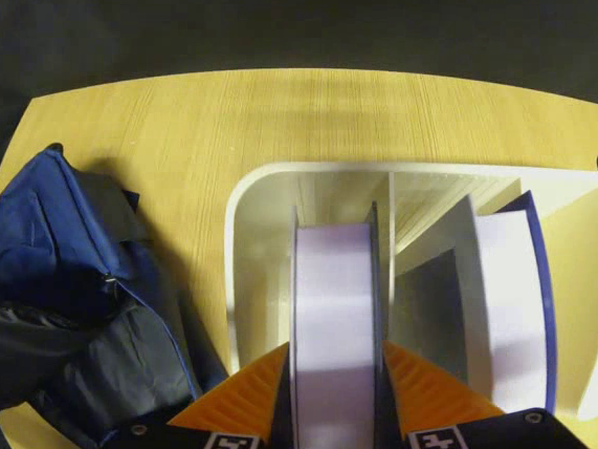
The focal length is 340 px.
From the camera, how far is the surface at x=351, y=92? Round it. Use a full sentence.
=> The distance from the camera to the surface at x=351, y=92 comes out to 42 cm.
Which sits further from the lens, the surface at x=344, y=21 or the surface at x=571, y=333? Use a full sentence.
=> Ranking the surface at x=571, y=333 and the surface at x=344, y=21 by depth, the farther comes out as the surface at x=344, y=21.
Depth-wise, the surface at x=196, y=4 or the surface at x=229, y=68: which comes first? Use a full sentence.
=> Of the surface at x=196, y=4 and the surface at x=229, y=68, the shallower in depth is the surface at x=196, y=4.
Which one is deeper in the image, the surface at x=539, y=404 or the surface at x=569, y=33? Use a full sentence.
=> Of the surface at x=569, y=33 and the surface at x=539, y=404, the one with the larger depth is the surface at x=569, y=33.
